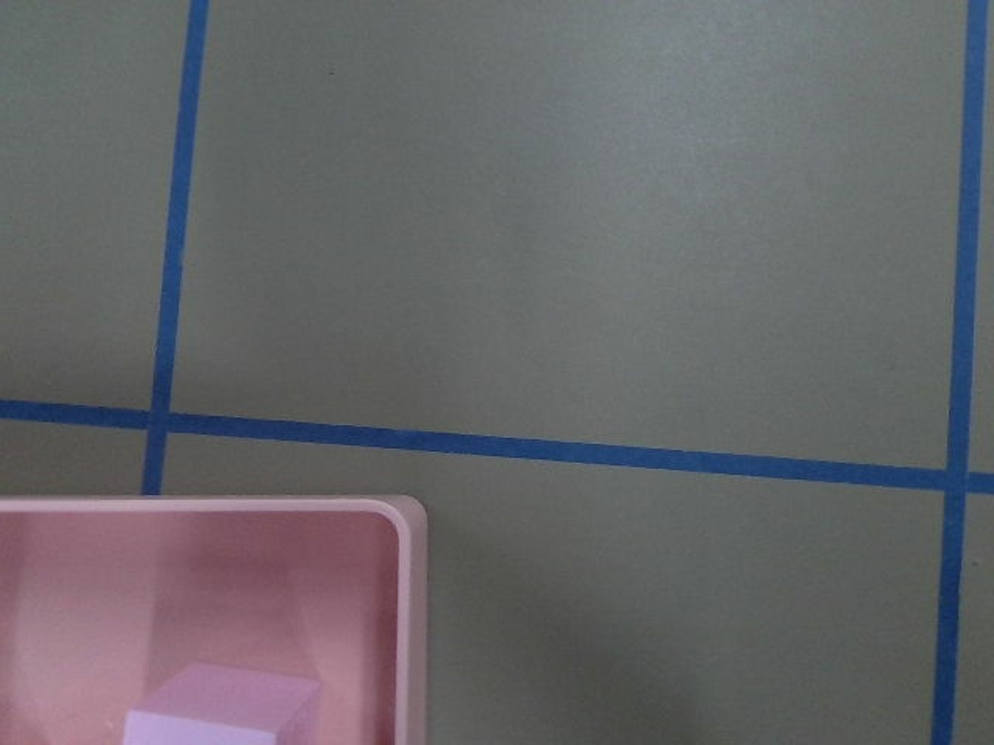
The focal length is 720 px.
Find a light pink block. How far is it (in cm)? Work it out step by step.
Pixel: (215, 705)
Opposite edges: (137, 704), (317, 704)
Span in pixels = 317 - 137 = 180 px
Physical span ≈ 7.9 cm
Distance from the camera = focal length · physical span / span in pixels = 720 · 7.9 / 180 = 31.6 cm
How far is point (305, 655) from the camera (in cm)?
35.4
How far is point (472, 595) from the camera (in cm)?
35.5
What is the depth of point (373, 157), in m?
0.371
